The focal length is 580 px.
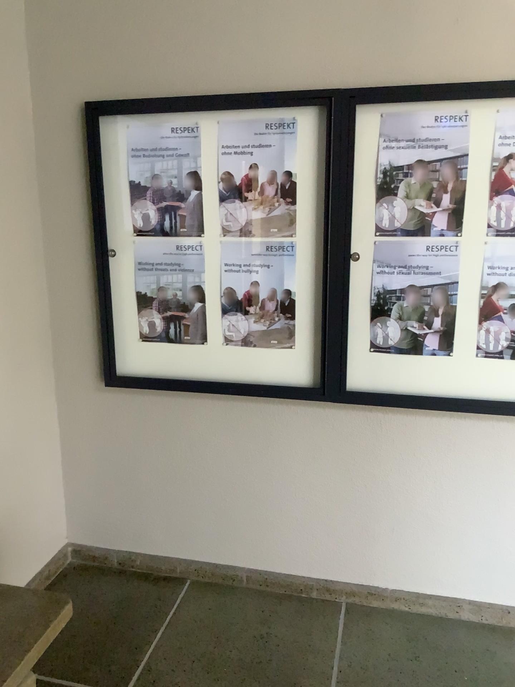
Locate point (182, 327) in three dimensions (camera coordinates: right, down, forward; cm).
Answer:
(-30, -3, 234)

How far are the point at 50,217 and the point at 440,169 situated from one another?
1.53m

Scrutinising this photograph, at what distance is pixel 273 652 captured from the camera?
6.95 ft

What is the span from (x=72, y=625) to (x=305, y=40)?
2330 millimetres

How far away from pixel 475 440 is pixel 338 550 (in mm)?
728

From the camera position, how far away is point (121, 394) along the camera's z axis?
247 centimetres

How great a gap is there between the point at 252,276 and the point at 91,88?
3.11 ft

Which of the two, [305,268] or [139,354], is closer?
[305,268]

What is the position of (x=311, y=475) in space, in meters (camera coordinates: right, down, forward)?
(0.22, 0.57, 2.35)

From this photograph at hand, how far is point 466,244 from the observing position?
6.60 feet

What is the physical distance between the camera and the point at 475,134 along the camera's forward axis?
1.92 metres

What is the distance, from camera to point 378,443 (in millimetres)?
2256

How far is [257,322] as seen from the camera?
7.41ft

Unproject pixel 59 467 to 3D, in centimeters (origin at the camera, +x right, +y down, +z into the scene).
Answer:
(-89, 59, 260)

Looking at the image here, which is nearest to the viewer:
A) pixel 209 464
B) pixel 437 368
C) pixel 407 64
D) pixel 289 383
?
pixel 407 64

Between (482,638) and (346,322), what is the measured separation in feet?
4.30

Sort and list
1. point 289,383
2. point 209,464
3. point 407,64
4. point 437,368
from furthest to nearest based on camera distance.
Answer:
point 209,464, point 289,383, point 437,368, point 407,64

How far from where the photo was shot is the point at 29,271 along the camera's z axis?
2285 millimetres

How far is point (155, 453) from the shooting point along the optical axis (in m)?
2.50

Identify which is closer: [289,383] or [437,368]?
[437,368]

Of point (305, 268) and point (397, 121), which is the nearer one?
point (397, 121)

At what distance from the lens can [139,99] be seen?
217cm

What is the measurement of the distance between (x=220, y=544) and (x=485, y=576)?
1.09m
